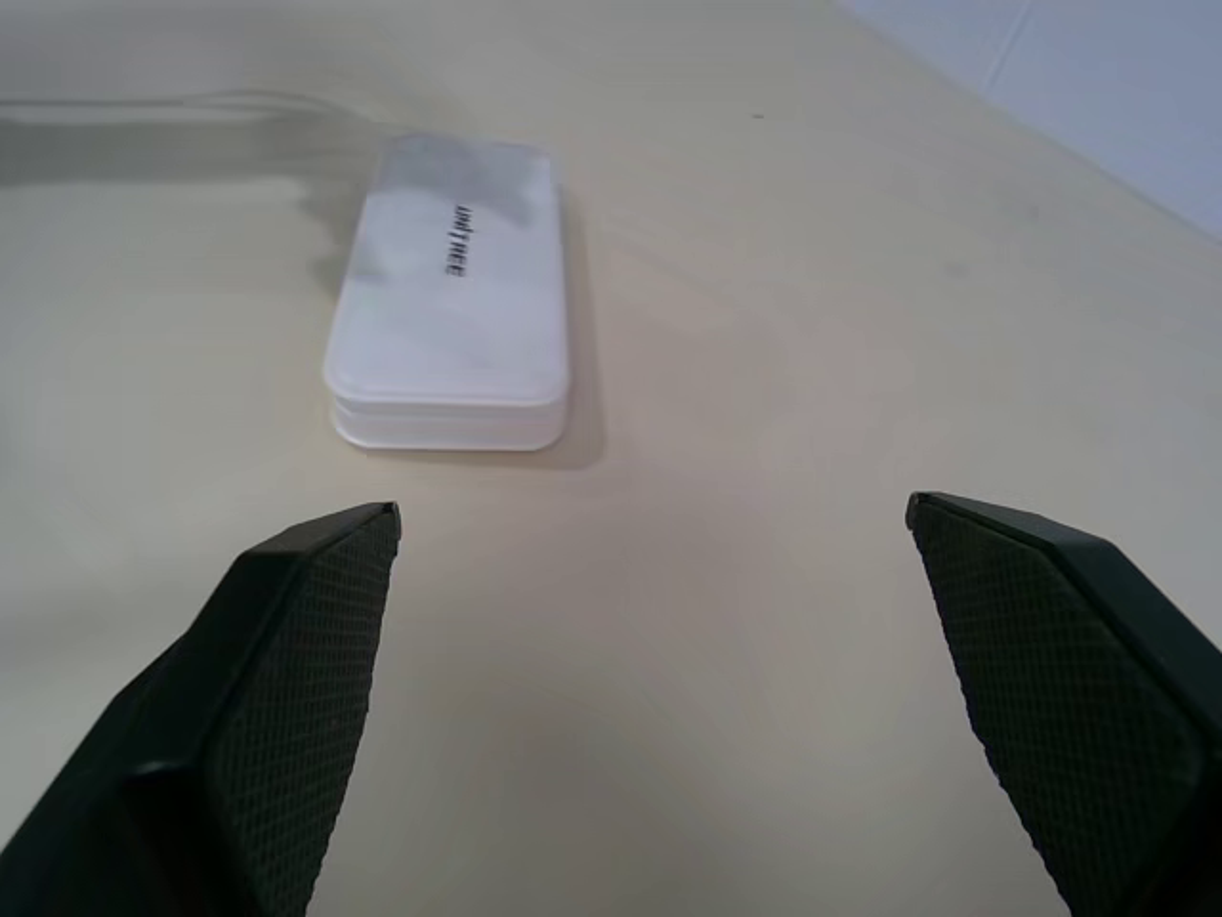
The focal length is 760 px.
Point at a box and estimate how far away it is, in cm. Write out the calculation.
Position in the image: (455, 295)
Edges: (340, 290), (565, 295)
Span in pixels = √((565 − 340)² + (295 − 290)²) = 225 px
True span ≈ 7.0 cm
Distance from the camera = focal length × true span ÷ span in pixels = 760 × 7.0 ÷ 225 = 23.6 cm
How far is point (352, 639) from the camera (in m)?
0.084
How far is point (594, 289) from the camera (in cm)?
29.6
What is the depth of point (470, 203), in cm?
27.1
